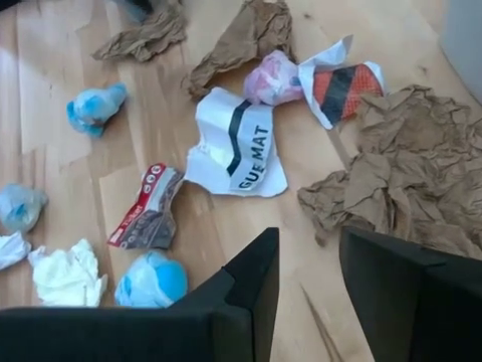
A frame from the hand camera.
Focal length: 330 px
forward distance from the jaw tips along the gripper's axis to the big crumpled brown paper at (428, 171) - 13.8 cm
the big crumpled brown paper at (428, 171) lateral offset from the jaws - right by 10.3 cm
hand lateral shift for the white printed wrapper at (232, 146) - left by 5.1 cm
fingers to the white printed wrapper at (232, 146) forward along the gripper's axis - 18.2 cm
